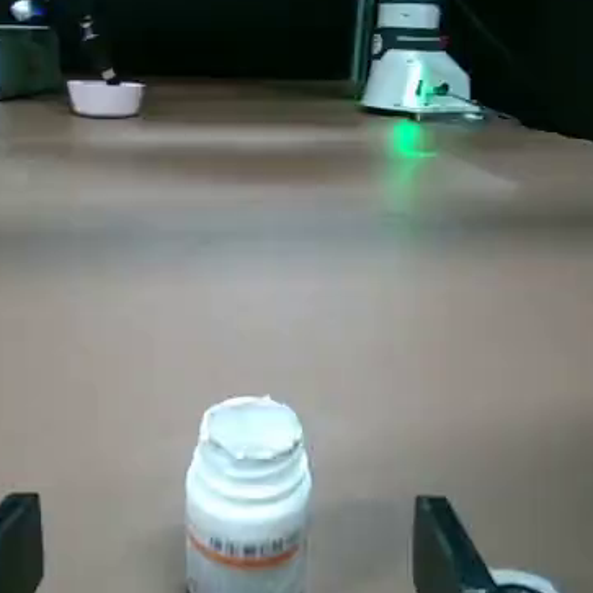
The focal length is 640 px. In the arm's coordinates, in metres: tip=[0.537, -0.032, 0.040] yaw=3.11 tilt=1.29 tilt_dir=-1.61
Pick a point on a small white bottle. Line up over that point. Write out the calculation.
Small white bottle: pixel (249, 536)
Spot straight below the gripper: (232, 513)
Gap right in the image ≈ 0.004 m
Gap up in the image ≈ -0.001 m
Image right, in the arm's axes = (cos(yaw), sin(yaw)) = (cos(3.11), sin(3.11)) = (-1.000, 0.032)
Image up, in the arm's axes = (-sin(yaw), cos(yaw)) = (-0.032, -1.000)
Move = gap right × image right + gap up × image up = 0.004 × (-1.000, 0.032) + (-0.001) × (-0.032, -1.000) = (-0.004, 0.001) m
New position = tip + move = (0.537, -0.032) + (-0.004, 0.001) = (0.533, -0.031) m
Length of the move = √((-0.004)² + 0.001²) = 0.004 m
Already lined up (within 0.02 m)? 0.004 < 0.02, so yes
